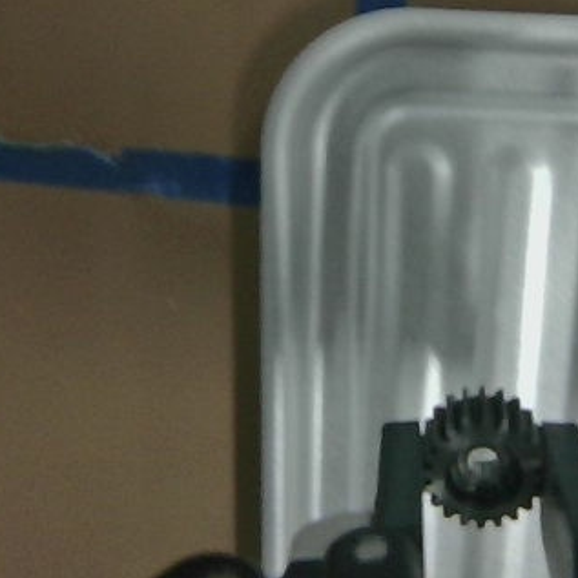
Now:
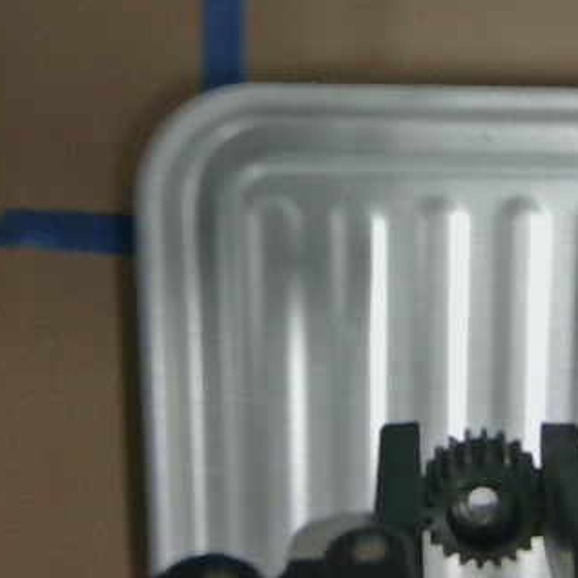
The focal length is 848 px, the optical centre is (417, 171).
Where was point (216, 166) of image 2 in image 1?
[353, 107]
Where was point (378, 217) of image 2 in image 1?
[542, 176]
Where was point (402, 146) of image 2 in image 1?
[576, 91]
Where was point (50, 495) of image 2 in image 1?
[155, 466]
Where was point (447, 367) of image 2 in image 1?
out of view
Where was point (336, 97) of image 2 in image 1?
[503, 28]
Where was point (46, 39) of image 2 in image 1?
out of view
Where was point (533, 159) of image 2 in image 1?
out of view
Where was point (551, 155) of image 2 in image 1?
out of view
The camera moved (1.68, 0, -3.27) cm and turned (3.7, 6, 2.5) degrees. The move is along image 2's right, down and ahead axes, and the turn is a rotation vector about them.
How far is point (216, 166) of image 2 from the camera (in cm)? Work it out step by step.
In image 1: (353, 107)
Lens distortion: small
Without the rotation = (353, 107) rotated by (-3.7, -6, -2.5) degrees = (261, 166)
Disparity in x = 261 − 216 = 45 px
Pixels from centre = 261 − 417 = -156 px
Depth = (focal length × move right − pixels from centre × move ahead) / disparity = (848 × 1.68 − (-156) × (-3.27)) / 45 = (1424.64 − 510.12) / 45 = 914.52 / 45 = 20.3 cm
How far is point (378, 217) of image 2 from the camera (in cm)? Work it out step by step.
In image 1: (542, 176)
Lens distortion: small
Without the rotation = (542, 176) rotated by (-3.7, -6, -2.5) degrees = (454, 227)
Disparity in x = 454 − 378 = 76 px
Pixels from centre = 454 − 417 = 37 px
Depth = (focal length × move right − pixels from centre × move ahead) / disparity = (848 × 1.68 − 37 × (-3.27)) / 76 = (1424.64 − (-120.99)) / 76 = 1545.63 / 76 = 20.3 cm
